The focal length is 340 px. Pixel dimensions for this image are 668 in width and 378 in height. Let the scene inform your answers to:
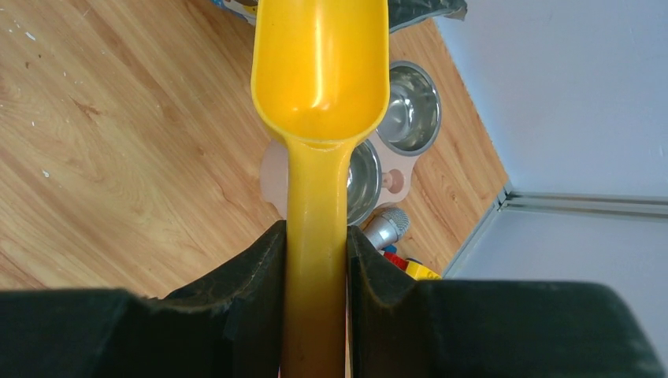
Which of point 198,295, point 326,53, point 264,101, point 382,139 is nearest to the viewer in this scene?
point 198,295

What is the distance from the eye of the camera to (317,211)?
12.1 centimetres

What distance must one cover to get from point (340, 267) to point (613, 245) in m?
0.621

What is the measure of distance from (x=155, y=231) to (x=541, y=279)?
58.8 cm

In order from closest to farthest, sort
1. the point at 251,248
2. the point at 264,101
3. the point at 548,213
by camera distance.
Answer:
the point at 251,248
the point at 264,101
the point at 548,213

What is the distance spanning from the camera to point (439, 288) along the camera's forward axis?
0.034 meters

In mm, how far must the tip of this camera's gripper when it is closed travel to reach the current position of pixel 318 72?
74

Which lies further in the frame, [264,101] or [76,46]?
[76,46]

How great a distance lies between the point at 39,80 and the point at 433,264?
0.576 m

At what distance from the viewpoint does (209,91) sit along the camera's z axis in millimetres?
388

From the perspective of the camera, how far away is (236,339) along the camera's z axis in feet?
0.204

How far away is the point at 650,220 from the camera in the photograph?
53.7 cm

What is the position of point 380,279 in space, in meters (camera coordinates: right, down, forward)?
(0.012, 0.022, 0.083)

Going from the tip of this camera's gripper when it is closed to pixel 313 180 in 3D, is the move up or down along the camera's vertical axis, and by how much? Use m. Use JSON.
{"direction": "up", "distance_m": 0.020}

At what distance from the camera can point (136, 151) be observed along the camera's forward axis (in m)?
0.351

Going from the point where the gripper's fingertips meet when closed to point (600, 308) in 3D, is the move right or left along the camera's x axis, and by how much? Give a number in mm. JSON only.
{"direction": "right", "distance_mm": 32}

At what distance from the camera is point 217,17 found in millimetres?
389

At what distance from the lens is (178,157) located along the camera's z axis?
14.66 inches

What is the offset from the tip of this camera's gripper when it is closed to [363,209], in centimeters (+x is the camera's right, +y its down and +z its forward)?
(4.9, 1.1, 29.5)

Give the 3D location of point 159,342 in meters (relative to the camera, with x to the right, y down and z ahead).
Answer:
(-0.021, 0.019, 0.042)

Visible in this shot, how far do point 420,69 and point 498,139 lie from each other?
28.0 centimetres

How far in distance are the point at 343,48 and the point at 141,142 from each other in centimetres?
28.1

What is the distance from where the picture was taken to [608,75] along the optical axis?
471 mm

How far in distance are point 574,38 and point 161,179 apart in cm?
57.1

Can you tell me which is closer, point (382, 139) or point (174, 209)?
point (174, 209)

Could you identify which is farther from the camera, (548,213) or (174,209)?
(548,213)

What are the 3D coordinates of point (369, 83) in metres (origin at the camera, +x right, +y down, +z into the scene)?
(0.018, -0.046, 0.151)
